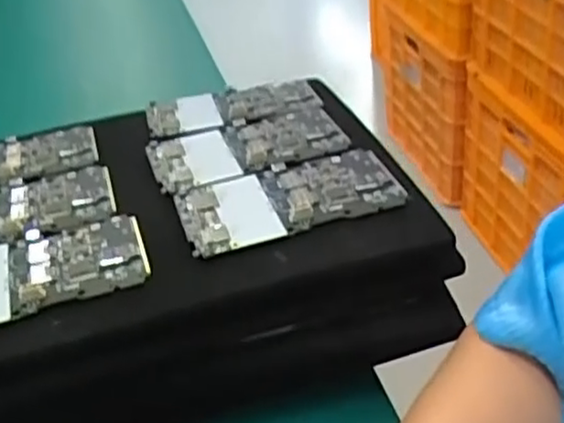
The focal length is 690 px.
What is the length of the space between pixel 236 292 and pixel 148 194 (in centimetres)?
10.4

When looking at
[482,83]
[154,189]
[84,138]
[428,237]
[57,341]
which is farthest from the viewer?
[482,83]

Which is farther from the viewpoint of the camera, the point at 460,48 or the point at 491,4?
the point at 460,48

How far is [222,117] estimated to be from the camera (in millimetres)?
492

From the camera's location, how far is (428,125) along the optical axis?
5.553 feet

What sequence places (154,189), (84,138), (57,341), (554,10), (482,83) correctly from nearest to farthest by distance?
1. (57,341)
2. (154,189)
3. (84,138)
4. (554,10)
5. (482,83)

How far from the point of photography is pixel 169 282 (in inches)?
14.64

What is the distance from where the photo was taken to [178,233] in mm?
403

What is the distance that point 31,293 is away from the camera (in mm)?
361

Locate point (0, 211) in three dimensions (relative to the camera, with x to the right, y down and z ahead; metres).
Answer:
(-0.175, 0.000, 0.424)

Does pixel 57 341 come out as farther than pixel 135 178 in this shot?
No

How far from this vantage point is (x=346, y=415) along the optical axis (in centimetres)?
42.4

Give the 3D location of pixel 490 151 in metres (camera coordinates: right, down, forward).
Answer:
(0.435, -0.125, 1.475)

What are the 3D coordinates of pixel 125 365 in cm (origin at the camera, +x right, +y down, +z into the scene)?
(-8.3, 8.2, 36.6)

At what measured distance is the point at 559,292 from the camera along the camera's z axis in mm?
331

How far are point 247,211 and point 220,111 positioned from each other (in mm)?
120

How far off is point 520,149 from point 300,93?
90.5cm

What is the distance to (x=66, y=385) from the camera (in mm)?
361

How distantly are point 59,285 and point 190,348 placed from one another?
0.08m

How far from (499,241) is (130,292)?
4.739ft

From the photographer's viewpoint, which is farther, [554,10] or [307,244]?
[554,10]

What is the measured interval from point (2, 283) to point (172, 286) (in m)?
0.10

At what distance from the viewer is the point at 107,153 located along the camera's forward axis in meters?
0.46
